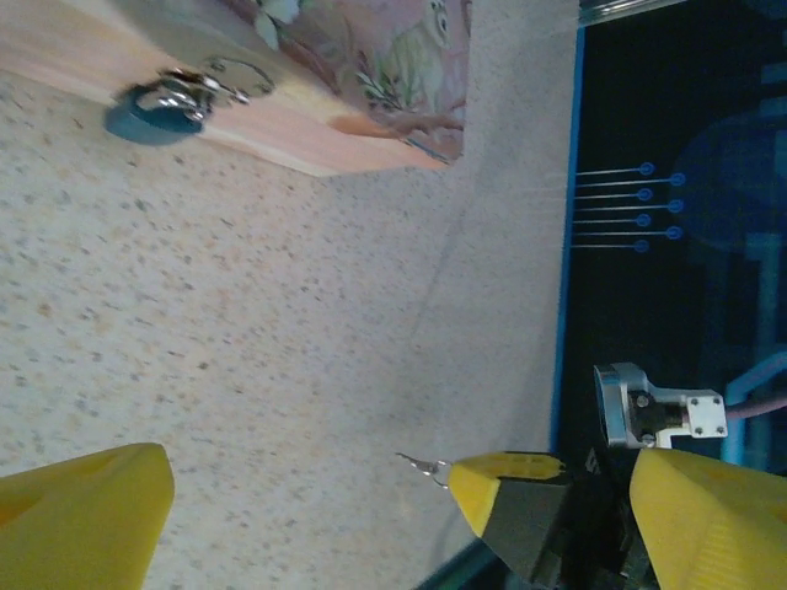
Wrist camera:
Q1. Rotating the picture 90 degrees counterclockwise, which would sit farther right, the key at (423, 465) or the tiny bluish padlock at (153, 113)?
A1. the key

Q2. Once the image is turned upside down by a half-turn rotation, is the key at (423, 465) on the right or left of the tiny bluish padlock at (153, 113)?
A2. left

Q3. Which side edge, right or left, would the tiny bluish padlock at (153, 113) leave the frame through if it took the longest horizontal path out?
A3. right

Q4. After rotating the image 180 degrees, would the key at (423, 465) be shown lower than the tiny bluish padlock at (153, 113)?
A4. no

